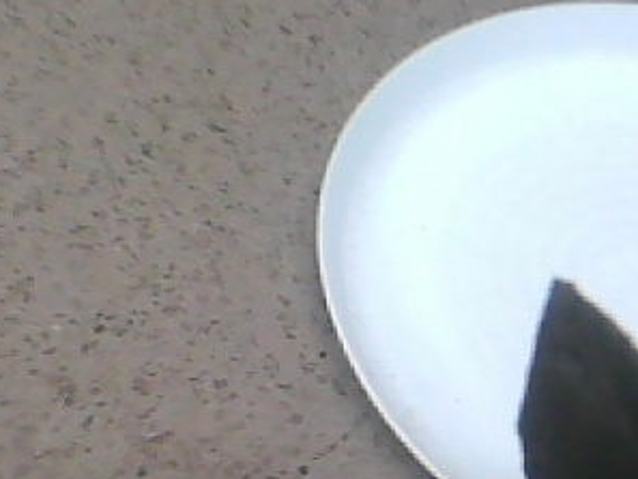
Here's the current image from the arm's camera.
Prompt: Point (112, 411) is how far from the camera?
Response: 28.1 cm

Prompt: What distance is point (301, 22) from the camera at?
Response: 36.3 cm

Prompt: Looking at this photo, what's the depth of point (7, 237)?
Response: 30.7 cm

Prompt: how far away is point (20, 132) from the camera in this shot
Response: 32.9 cm

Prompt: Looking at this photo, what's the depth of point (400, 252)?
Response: 31.4 cm

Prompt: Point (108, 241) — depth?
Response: 30.9 cm

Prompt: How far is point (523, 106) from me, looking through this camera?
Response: 34.6 cm

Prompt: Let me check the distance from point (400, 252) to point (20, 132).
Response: 12.6 cm

